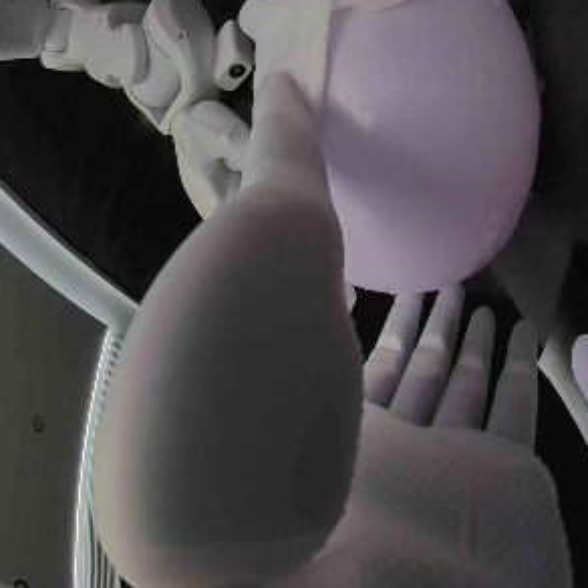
What is the depth value of the spot at pixel [81, 256]? Measure in cm. A rough figure will do.
138
Under 58 centimetres from the camera, the spot at pixel [85, 228]? Yes or no?
no
Next, the distance between the spot at pixel [170, 206] and the spot at pixel [85, 228]. Measure in cm. A rough figure will do.
54
